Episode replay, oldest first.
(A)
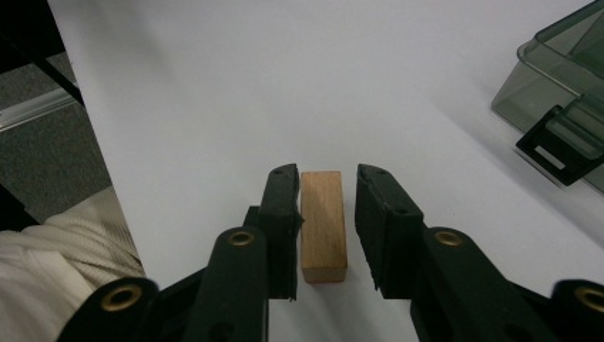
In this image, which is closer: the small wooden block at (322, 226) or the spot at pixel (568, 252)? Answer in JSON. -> {"answer": "small wooden block at (322, 226)"}
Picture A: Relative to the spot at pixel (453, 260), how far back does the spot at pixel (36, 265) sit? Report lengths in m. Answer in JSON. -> {"answer_m": 0.145}
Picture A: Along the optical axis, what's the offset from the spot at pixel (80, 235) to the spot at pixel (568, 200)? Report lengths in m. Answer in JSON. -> {"answer_m": -0.104}
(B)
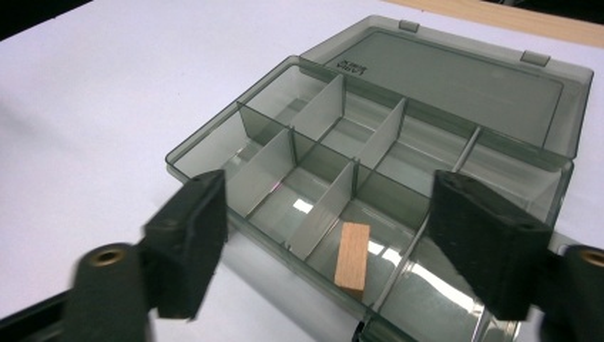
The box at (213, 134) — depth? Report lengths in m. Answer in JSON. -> {"answer_m": 0.211}
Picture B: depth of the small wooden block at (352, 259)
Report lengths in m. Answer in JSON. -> {"answer_m": 0.153}
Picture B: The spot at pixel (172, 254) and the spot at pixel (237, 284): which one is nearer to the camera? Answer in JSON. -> {"answer": "spot at pixel (172, 254)"}
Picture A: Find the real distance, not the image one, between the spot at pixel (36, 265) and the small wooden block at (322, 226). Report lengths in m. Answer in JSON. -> {"answer_m": 0.223}
